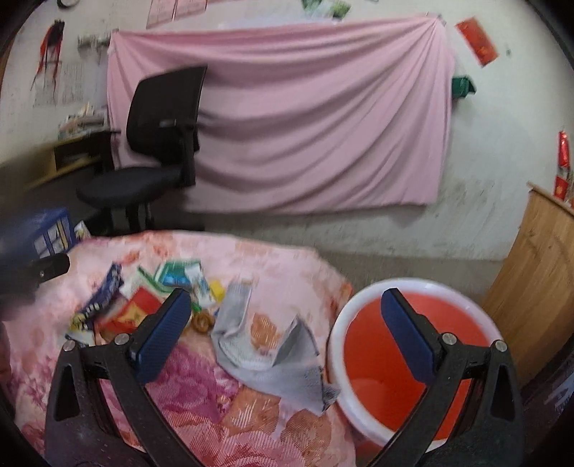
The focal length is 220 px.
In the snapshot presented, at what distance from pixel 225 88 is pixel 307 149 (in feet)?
1.63

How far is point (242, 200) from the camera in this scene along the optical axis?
108.2cm

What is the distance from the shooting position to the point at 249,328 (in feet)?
0.69

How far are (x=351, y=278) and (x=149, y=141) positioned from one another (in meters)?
1.22

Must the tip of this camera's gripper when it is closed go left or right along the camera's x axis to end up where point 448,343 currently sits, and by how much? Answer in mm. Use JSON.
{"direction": "right", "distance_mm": 61}

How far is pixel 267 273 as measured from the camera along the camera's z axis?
0.31 m

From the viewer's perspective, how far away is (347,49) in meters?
0.73

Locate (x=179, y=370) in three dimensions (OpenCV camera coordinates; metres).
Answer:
(-0.089, 0.121, 0.145)

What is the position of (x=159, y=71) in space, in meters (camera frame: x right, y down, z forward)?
(-0.647, -0.823, 0.791)

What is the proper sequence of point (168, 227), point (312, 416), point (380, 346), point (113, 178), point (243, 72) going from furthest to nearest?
1. point (168, 227)
2. point (243, 72)
3. point (113, 178)
4. point (380, 346)
5. point (312, 416)

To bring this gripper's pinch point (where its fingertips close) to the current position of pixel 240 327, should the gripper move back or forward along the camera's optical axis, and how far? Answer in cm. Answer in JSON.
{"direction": "forward", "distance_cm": 4.0}

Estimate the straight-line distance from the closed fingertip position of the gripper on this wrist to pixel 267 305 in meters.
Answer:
0.13

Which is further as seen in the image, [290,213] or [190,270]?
[290,213]

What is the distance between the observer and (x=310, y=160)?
99.0 centimetres

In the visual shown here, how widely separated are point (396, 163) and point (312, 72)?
59.3cm

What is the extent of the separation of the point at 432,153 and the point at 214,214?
1.23m

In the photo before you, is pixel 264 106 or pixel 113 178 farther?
pixel 264 106

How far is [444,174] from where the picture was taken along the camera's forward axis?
99.1 cm

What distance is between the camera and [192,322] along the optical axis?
197mm

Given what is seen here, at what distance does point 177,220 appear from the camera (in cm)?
121.0

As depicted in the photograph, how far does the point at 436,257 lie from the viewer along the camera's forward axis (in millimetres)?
1250

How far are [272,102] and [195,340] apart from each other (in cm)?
97.4

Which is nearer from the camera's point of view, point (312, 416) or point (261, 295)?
point (312, 416)

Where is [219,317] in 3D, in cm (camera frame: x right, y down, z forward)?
(-5.5, 7.6, 17.4)

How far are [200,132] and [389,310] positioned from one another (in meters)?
1.09

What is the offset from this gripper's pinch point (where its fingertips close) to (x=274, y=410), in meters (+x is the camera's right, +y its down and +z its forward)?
(-0.008, 0.107, 0.001)

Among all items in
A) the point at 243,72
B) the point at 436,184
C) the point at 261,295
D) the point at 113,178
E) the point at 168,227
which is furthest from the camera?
the point at 168,227
